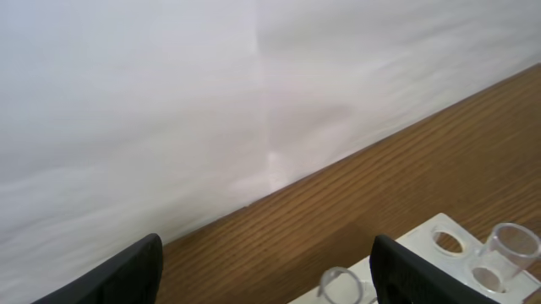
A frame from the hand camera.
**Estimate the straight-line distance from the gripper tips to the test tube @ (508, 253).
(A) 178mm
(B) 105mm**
(B)

